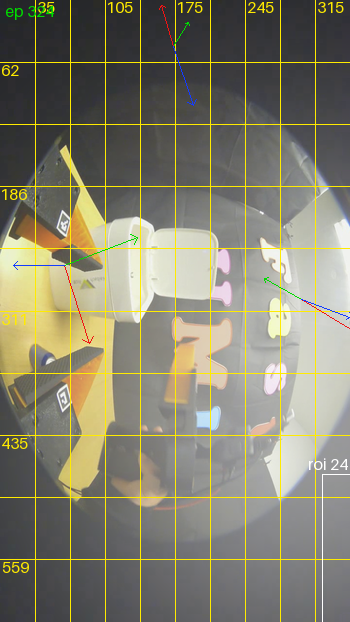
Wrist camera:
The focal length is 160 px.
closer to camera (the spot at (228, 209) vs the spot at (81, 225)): The spot at (81, 225).
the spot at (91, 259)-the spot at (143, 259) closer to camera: The spot at (91, 259).
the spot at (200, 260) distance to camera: 359 millimetres.
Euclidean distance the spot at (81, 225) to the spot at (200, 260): 320 millimetres.
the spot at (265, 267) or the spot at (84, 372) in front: The spot at (84, 372).
